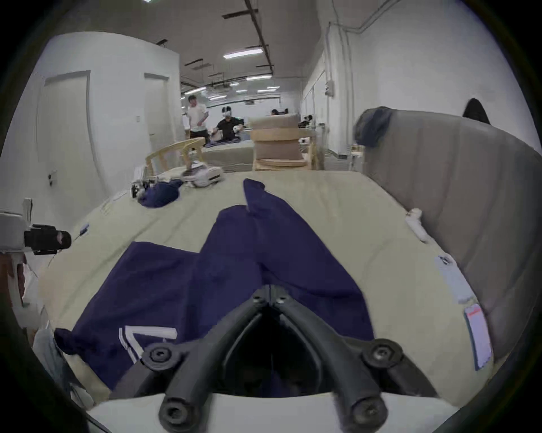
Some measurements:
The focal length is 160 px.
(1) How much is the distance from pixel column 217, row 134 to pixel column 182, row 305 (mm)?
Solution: 3439 mm
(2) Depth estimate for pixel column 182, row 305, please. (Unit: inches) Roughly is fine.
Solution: 9 in
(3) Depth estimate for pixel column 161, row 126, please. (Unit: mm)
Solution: 2349 mm
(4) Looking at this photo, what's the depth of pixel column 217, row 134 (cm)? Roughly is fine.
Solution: 295 cm
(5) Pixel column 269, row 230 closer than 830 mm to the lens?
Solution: Yes
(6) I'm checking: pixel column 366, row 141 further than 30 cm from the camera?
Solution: Yes
